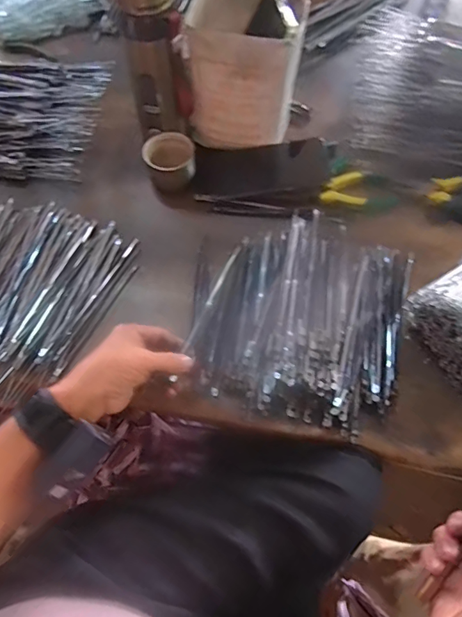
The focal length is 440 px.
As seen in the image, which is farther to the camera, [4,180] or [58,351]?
[4,180]

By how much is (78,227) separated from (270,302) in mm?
263

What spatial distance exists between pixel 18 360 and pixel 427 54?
24.29 inches

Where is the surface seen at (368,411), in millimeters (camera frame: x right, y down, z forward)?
(141, 107, 461)

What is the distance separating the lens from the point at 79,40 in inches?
29.28

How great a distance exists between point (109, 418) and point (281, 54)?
71.3 cm

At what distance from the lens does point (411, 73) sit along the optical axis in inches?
24.11

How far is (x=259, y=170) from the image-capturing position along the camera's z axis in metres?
0.665

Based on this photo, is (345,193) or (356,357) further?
(345,193)

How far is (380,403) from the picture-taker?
467 millimetres

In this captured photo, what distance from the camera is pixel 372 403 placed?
0.464 meters

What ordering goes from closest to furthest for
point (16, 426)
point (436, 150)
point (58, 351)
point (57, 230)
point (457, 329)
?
point (16, 426)
point (457, 329)
point (58, 351)
point (57, 230)
point (436, 150)

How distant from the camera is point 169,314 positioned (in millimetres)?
520

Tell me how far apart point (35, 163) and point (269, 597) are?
585 millimetres

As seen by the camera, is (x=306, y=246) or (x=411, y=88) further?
(x=411, y=88)

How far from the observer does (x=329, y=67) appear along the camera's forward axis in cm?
71.4

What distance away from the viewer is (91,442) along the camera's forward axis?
345 millimetres

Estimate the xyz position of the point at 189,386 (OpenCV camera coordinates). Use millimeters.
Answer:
(-47, 87, 483)

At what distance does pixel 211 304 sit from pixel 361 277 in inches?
6.77

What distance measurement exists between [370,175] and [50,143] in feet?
1.411

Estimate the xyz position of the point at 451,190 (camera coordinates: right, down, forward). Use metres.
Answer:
(0.274, -0.144, 0.591)

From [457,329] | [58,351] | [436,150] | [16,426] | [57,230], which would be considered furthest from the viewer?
[436,150]

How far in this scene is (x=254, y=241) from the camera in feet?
1.838
